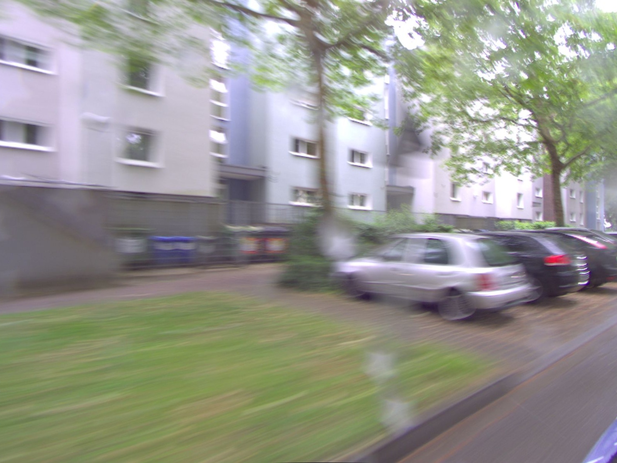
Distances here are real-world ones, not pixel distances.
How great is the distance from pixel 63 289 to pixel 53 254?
788 millimetres

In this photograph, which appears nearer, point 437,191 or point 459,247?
point 459,247

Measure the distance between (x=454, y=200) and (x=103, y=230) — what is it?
25063mm

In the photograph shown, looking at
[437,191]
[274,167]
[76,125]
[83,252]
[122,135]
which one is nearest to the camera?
[83,252]

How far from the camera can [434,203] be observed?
27504mm

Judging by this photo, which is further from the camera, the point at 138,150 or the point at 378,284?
the point at 138,150

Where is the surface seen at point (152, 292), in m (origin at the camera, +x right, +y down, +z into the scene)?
(-3.25, 1.23, 8.16)

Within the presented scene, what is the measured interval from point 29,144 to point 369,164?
59.4ft

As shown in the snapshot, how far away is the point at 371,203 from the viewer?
2538 centimetres

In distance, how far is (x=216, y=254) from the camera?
1524 cm

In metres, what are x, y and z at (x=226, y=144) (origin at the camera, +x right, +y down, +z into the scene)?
(-4.48, -4.60, 21.14)

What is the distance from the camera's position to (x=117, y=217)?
1304 centimetres

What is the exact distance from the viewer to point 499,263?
611 centimetres

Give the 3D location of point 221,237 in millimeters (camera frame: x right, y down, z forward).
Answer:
(-3470, 225, 15389)

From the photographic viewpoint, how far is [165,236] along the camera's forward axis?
13306 mm

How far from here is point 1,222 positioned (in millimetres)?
8135

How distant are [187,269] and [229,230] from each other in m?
2.92

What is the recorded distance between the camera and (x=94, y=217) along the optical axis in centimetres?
1053

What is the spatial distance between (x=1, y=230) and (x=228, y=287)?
4709 millimetres

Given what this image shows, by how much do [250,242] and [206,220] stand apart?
1880mm

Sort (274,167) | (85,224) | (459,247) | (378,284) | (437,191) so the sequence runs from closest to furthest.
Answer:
(459,247), (378,284), (85,224), (274,167), (437,191)

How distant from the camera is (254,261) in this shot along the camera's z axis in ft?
50.3

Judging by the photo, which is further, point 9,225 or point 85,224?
point 85,224
